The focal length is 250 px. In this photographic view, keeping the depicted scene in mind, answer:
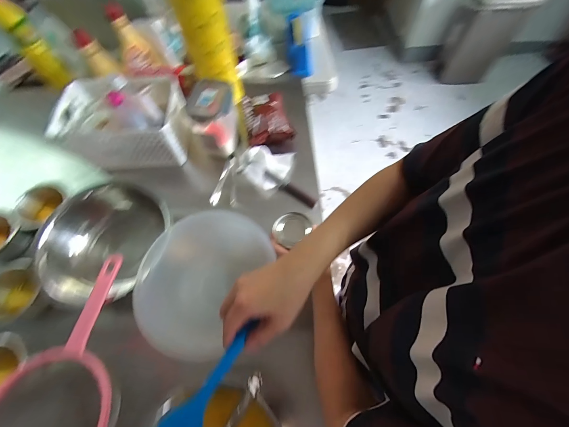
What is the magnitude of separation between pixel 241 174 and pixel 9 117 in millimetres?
949

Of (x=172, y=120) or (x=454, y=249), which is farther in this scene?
(x=172, y=120)

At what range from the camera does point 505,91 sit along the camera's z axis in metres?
1.765

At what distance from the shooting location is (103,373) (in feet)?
1.287

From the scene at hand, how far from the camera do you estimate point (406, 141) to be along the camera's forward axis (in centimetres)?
165.4

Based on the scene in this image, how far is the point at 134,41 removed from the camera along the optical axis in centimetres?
76.4

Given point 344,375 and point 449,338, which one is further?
point 344,375

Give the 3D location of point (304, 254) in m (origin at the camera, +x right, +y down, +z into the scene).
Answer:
(0.022, 0.047, 0.285)

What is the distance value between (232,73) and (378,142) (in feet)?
4.051

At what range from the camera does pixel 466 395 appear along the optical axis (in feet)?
0.518

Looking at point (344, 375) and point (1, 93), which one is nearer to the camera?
point (344, 375)

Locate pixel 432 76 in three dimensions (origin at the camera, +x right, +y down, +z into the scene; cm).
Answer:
(103.3, -95.7, 174.4)

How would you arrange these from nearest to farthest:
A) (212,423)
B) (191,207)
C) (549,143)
(549,143) < (212,423) < (191,207)

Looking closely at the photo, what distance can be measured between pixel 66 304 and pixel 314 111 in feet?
5.044

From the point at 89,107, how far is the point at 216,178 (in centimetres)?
35.4

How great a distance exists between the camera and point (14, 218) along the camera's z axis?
0.550 metres

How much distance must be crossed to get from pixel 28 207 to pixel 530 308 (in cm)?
82.5

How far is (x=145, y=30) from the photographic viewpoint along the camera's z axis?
0.824m

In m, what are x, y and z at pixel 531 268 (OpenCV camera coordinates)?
(0.157, 0.035, 0.159)

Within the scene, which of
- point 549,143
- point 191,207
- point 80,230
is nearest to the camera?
point 549,143

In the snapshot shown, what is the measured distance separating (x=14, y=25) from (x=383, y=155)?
5.516 feet

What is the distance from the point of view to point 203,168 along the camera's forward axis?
0.708 metres

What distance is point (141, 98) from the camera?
517 mm
